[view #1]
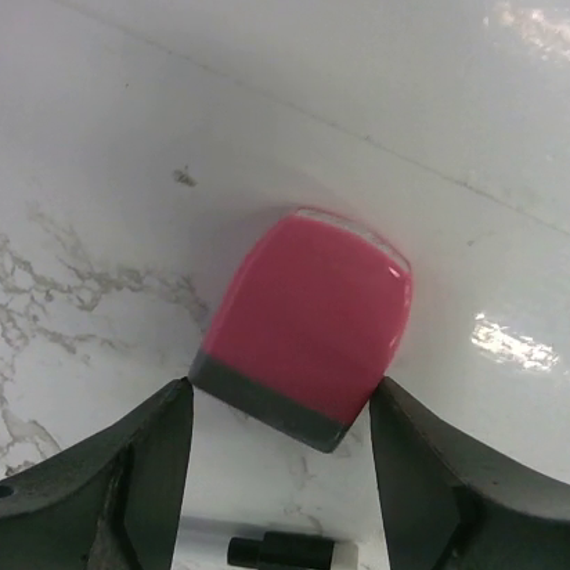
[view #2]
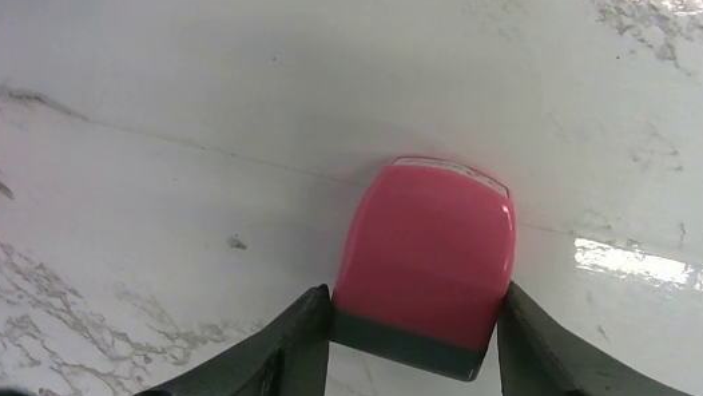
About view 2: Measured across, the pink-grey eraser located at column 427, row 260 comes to 1.7 inches.
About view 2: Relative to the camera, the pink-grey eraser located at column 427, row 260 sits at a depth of 5.1 inches.
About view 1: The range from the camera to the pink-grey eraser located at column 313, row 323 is 5.1 inches.
